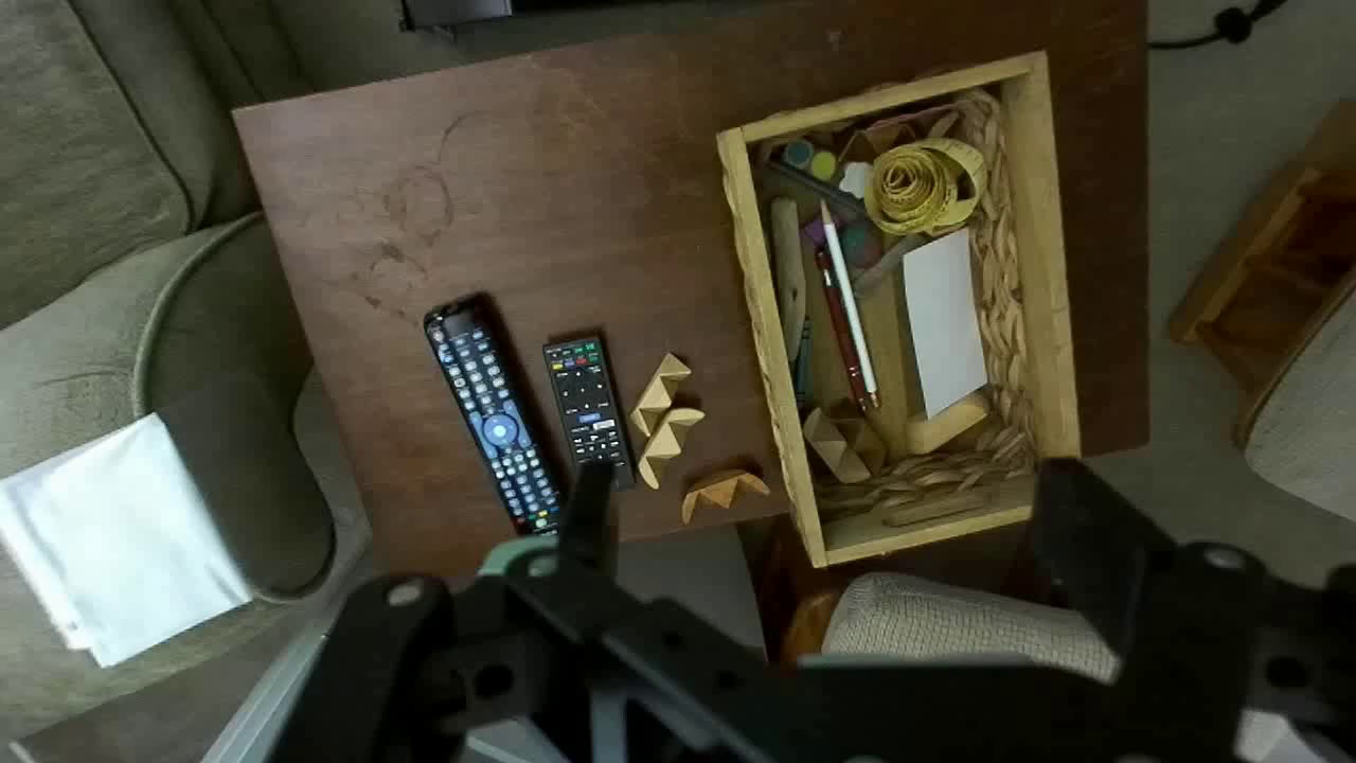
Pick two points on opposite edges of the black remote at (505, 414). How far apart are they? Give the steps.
Actual span ≈ 5.0 cm
Endpoints: (470, 431), (527, 405)
Apparent span = sqrt((527 - 470)^2 + (431 - 405)^2) = 63 px
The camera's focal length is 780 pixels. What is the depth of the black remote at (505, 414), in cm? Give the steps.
Depth = focal length * actual span / apparent span = 780 * 5.0 / 63 = 61.9 cm
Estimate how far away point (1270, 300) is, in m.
1.076
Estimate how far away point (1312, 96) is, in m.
1.113
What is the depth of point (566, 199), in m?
0.585
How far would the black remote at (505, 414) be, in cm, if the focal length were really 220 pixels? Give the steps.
Depth = focal length * actual span / apparent span = 220 * 5.0 / 63 = 17.5 cm
